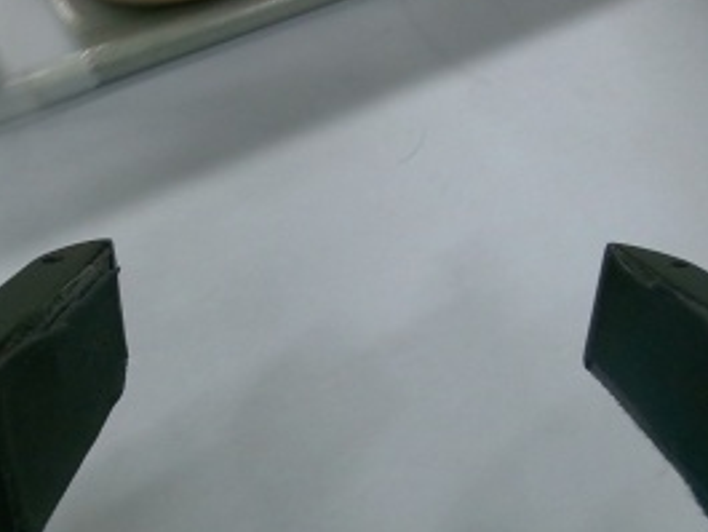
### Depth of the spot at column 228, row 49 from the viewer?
7.4 inches.

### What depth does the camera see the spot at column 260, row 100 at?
7.1 inches.

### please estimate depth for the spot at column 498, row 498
5.2 inches.

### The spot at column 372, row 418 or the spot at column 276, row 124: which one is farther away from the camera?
The spot at column 276, row 124.

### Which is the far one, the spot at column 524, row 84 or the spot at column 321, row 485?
The spot at column 524, row 84.

